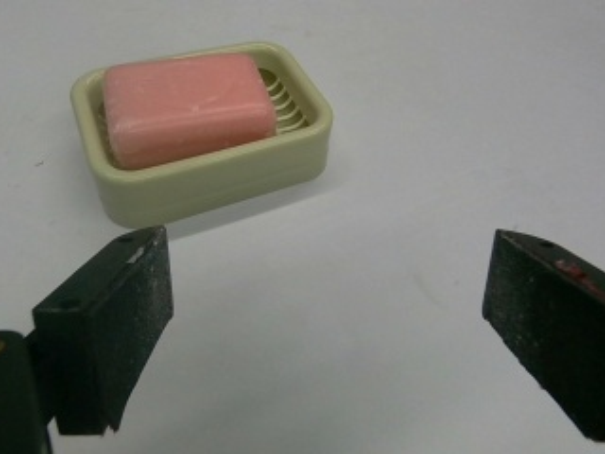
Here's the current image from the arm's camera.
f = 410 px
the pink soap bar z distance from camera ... 7.4 inches
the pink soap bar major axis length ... 2.9 inches
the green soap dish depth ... 7.3 inches
